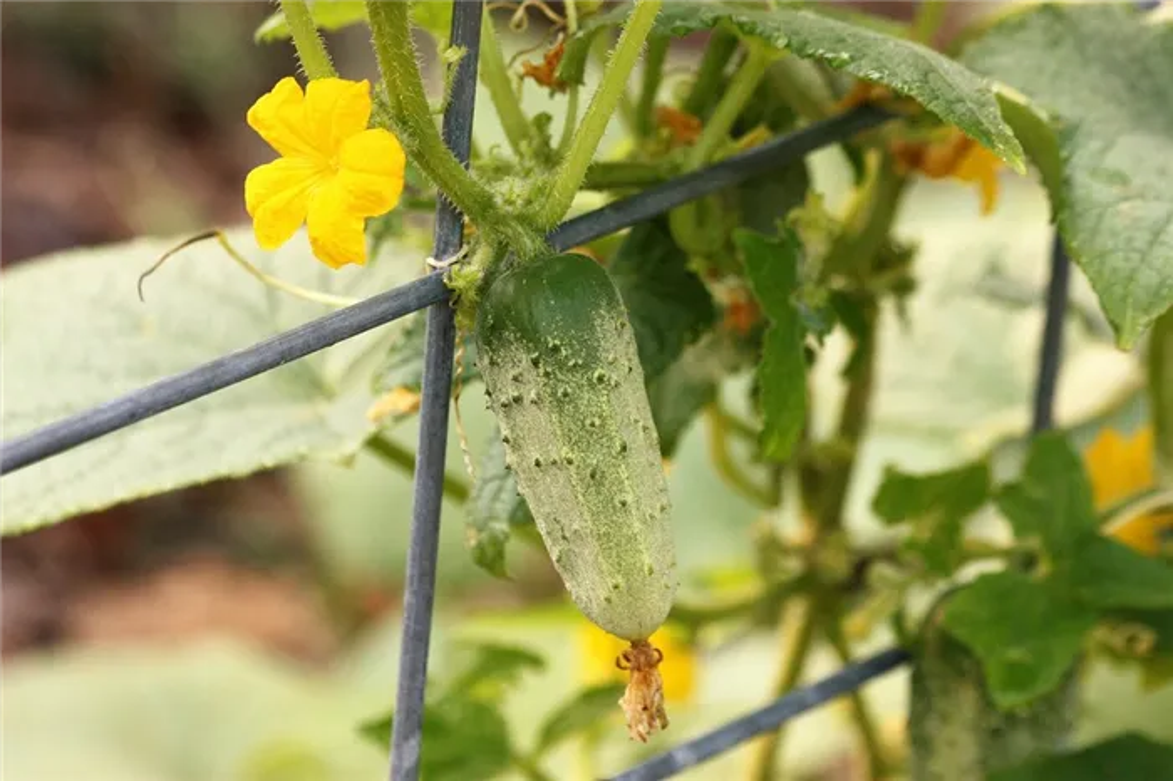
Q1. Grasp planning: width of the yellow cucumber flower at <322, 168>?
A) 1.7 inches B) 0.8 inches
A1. A

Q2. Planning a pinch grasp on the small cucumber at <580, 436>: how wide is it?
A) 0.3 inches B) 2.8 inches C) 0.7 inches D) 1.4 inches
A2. D

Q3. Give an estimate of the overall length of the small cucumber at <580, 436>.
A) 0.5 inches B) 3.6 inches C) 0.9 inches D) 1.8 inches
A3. B

